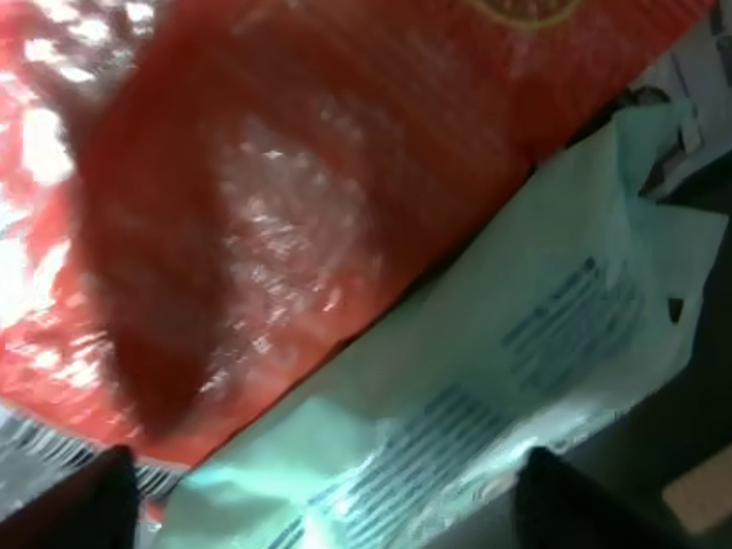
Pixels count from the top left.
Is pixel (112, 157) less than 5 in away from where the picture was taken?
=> yes
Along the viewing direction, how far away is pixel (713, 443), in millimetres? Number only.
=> 139
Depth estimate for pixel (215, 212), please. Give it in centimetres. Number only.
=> 8.7
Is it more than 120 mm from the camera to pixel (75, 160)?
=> no
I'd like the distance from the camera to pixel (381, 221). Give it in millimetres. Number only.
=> 89
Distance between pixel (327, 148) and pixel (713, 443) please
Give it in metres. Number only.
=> 0.117
